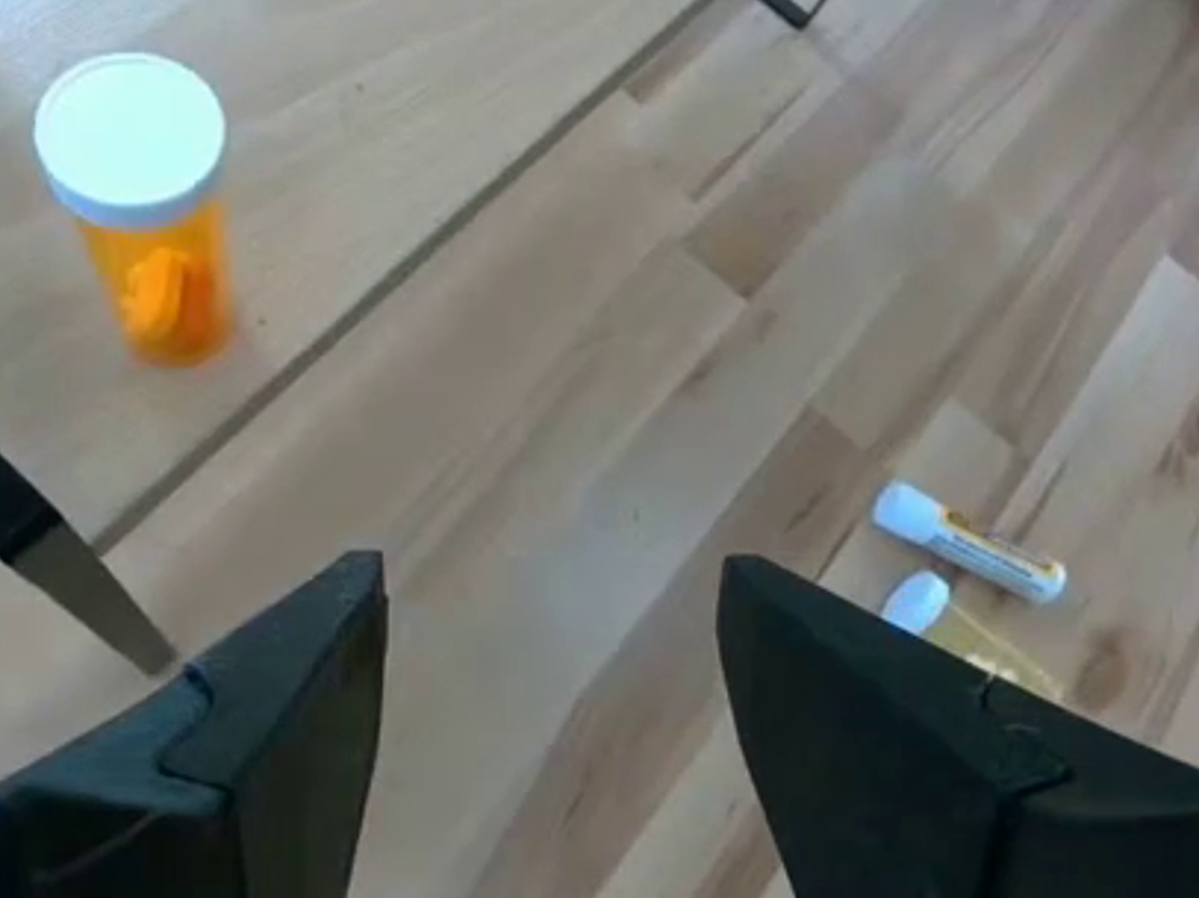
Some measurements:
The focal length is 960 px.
Q: From the camera's view, does putting your hand on the right side of the orange bottle near [128, 128] and pushing move the orange bottle near [128, 128] toward the white bottle near [911, 513]?
A: no
Q: Which side of the photo, bottom or top, should a crop start from so that the orange bottle near [128, 128] disappears before the white bottle near [911, 513]?
A: top
Q: To slide the white bottle near [911, 513] until it touches the orange bottle near [128, 128], which way, left or right, must the white bottle near [911, 513] be pushed as seen in the image?
A: left
Q: First claim: the orange bottle near [128, 128] is nearer the camera than the white bottle near [911, 513]. Second claim: the white bottle near [911, 513] is nearer the camera than the orange bottle near [128, 128]. Which is false, the second claim or the first claim?
A: the second claim
